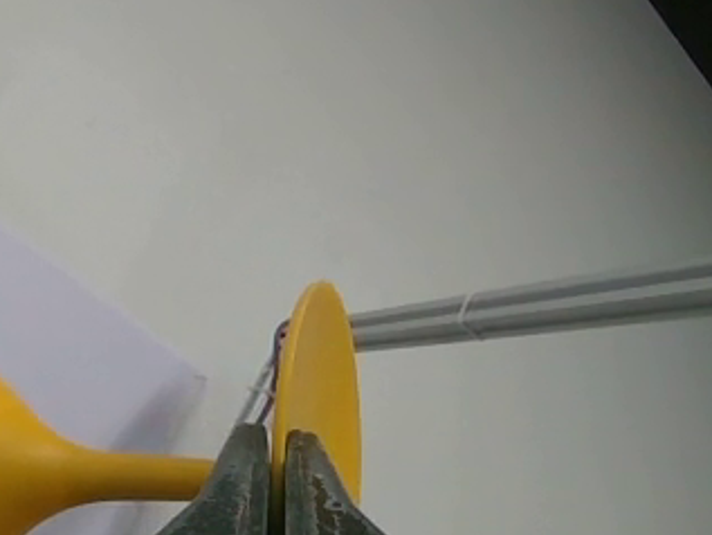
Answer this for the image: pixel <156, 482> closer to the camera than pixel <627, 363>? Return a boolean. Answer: true
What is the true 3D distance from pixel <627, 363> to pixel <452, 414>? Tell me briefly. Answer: The distance of pixel <627, 363> from pixel <452, 414> is about 0.44 metres.
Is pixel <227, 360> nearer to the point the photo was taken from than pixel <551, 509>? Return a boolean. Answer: true
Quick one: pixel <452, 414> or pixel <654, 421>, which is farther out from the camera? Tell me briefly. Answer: Out of pixel <654, 421> and pixel <452, 414>, the one further from the camera is pixel <654, 421>.
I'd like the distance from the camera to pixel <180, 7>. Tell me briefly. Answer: From the lens, pixel <180, 7> is about 1.11 metres away.
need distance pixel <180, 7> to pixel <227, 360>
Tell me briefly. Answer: The vector from pixel <180, 7> to pixel <227, 360> has a length of 0.44 metres.
